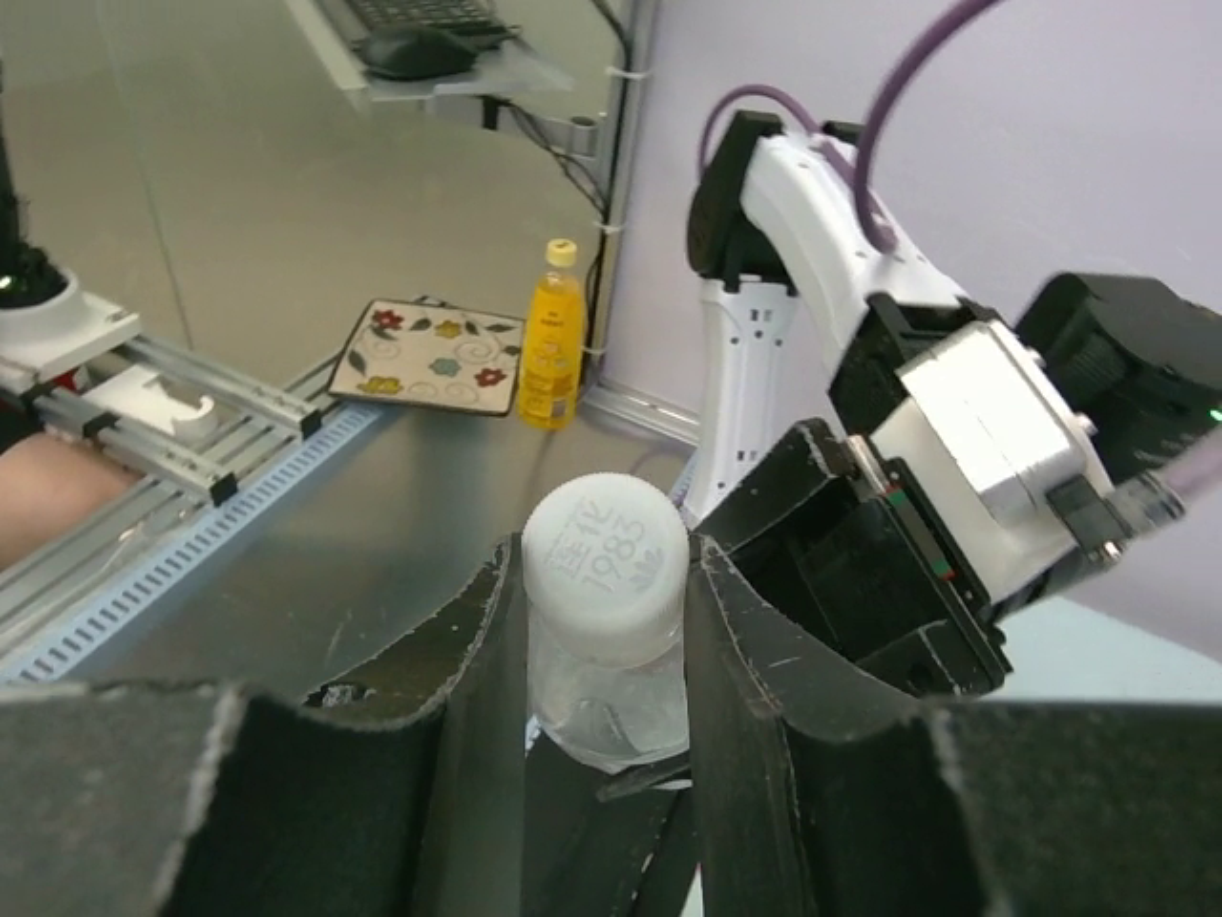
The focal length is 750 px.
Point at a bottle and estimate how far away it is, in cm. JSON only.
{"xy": [548, 381], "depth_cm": 84.1}
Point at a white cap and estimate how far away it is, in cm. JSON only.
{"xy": [604, 543], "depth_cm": 13.4}
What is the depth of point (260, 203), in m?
1.444
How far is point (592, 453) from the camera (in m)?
0.868
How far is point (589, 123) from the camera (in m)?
0.765
